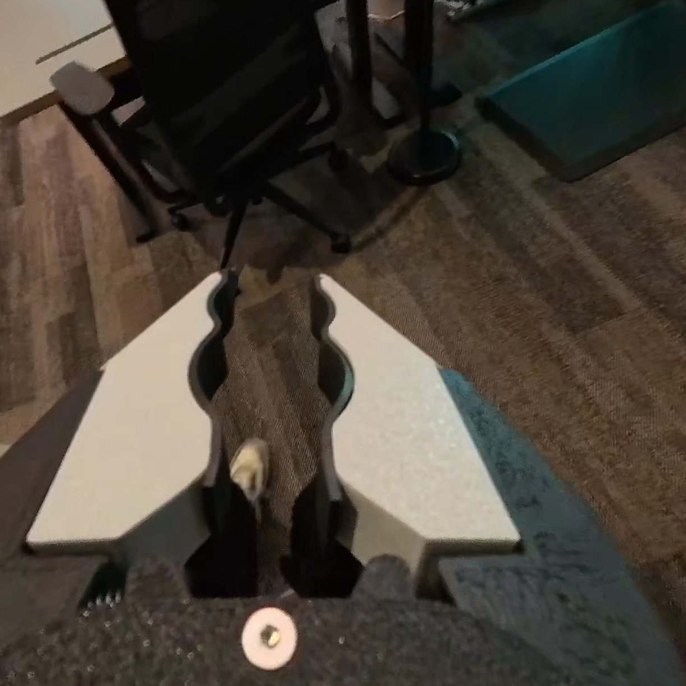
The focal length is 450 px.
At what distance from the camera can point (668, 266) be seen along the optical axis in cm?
136.1

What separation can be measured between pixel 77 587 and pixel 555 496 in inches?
2.72

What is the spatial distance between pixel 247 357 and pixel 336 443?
1.337m

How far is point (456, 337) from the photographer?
1.339m

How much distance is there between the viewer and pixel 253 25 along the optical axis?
926mm

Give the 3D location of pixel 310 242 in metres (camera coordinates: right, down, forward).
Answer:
(-0.126, -0.349, 1.536)

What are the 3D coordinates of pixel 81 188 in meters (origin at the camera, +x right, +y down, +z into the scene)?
(-1.153, -0.680, 1.802)

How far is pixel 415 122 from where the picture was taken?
5.595 feet

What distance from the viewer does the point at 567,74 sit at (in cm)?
169.5

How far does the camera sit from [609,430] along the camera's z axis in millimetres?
1200

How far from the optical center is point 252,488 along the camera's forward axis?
3.724 ft

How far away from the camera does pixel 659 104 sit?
62.43 inches

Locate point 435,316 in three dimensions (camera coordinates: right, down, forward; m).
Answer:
(0.252, -0.083, 1.374)

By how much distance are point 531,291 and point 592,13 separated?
125.8 centimetres

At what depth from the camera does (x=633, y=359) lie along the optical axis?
1.264 meters
